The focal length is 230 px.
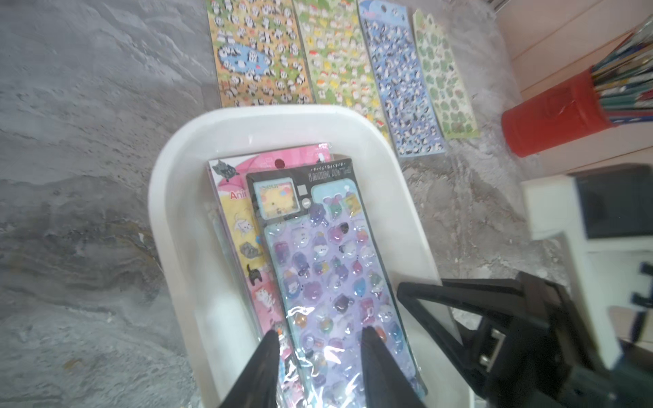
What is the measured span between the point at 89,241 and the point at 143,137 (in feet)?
0.264

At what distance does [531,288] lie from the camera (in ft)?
0.490

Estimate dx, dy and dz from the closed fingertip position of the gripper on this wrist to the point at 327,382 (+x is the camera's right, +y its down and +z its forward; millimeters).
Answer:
(4, 60, 59)

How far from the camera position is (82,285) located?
152mm

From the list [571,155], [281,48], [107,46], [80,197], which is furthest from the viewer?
[571,155]

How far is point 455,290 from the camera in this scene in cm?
16.2

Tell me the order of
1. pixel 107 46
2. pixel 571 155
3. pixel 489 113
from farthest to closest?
1. pixel 571 155
2. pixel 489 113
3. pixel 107 46

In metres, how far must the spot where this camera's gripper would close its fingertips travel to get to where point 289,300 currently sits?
0.063

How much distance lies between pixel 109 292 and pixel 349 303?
0.551 feet

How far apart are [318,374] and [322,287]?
0.052 metres

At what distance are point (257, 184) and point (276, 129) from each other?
0.121 ft

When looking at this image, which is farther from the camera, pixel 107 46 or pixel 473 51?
pixel 473 51

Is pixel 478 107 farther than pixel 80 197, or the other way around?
pixel 478 107

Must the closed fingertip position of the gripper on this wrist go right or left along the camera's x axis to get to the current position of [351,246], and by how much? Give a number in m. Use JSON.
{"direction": "right", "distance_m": 0.023}

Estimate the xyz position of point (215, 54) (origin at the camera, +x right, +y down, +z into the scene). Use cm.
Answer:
(-10.1, -13.6, 21.7)

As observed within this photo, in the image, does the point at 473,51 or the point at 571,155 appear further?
the point at 571,155

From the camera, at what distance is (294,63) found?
0.827 ft

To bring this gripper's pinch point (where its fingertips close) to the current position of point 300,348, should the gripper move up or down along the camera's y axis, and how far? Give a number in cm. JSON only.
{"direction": "down", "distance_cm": 3.7}

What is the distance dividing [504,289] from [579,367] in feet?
0.162

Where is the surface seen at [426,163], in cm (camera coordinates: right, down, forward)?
(14.4, -5.6, 31.4)

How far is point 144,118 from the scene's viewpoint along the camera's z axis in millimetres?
184

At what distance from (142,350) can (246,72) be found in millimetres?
235

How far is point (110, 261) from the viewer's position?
0.527ft

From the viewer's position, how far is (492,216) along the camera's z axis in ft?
1.165

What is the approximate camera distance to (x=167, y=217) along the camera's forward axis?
0.111m

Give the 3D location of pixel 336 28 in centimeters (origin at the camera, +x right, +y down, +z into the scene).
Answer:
(1.9, -21.3, 28.9)

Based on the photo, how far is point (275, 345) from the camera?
0.278ft
